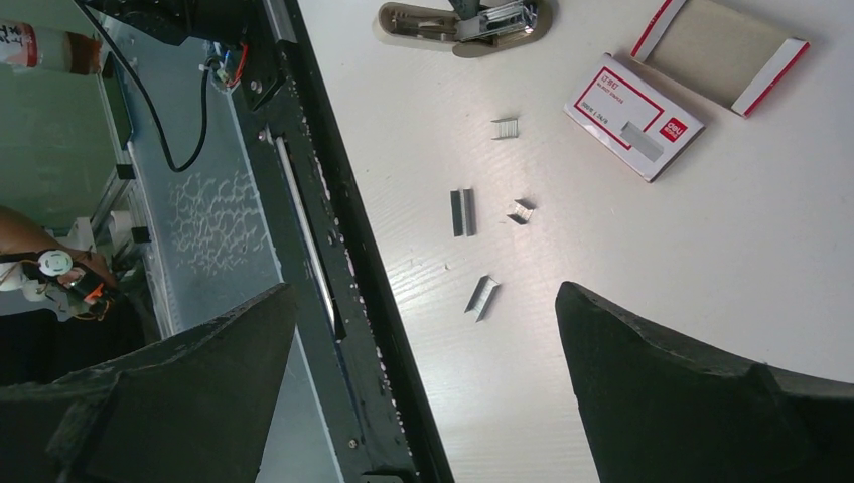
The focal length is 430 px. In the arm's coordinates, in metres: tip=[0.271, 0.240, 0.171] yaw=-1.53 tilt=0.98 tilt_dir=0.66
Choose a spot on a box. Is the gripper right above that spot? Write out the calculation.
Box: pixel (645, 128)
Spot straight below the gripper: (595, 240)
Offset right in the picture ≈ 0.028 m
Offset up in the picture ≈ 0.065 m
Picture right, in the arm's axes = (cos(yaw), sin(yaw)) = (cos(-1.53), sin(-1.53)) = (0.041, -0.999)
Picture up, in the arm's axes = (-sin(yaw), cos(yaw)) = (0.999, 0.041)
Move = offset right × picture right + offset up × picture up = 0.028 × (0.041, -0.999) + 0.065 × (0.999, 0.041) = (0.066, -0.025) m
Target = tip + move = (0.271, 0.240) + (0.066, -0.025) = (0.337, 0.215) m
Length of the move = √(0.066² + (-0.025)²) = 0.071 m
Lined up (within 0.02 m)? 0.071 ≥ 0.02, so no
